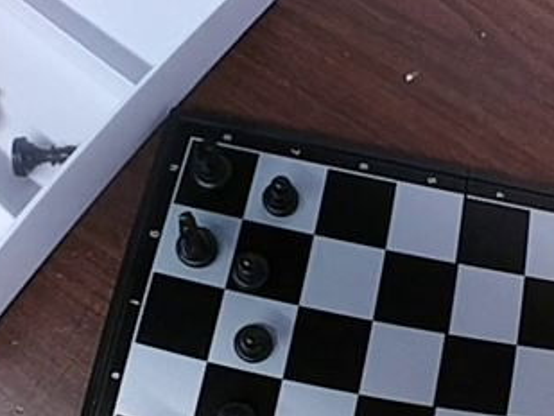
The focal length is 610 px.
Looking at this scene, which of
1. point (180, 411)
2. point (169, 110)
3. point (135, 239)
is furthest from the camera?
point (169, 110)

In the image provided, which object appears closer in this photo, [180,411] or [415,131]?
[180,411]

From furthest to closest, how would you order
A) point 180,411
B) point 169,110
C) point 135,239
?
point 169,110, point 135,239, point 180,411

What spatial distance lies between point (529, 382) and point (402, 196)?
101 millimetres

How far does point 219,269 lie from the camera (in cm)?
25.7

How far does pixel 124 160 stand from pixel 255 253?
0.081 meters

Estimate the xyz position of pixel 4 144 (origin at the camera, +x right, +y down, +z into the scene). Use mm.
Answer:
(-139, -30, 288)

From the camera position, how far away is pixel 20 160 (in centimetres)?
26.9

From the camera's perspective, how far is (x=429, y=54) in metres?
0.309

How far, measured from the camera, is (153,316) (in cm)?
25.1

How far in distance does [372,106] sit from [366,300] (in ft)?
0.332

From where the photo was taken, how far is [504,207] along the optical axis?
0.871 ft

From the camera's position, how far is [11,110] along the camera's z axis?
0.967ft

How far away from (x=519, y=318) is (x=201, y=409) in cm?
14.0

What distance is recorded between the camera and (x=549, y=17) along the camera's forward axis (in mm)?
318

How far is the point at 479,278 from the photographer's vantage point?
25.5 centimetres

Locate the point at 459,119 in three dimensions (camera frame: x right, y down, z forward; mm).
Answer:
(93, -44, 297)

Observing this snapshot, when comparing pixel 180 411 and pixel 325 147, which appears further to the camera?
pixel 325 147

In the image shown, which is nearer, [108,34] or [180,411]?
[180,411]

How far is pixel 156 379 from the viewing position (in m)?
0.243

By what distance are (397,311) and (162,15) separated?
0.639 feet

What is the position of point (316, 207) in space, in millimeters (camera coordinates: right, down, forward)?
(17, 0, 266)

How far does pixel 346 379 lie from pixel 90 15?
230 millimetres
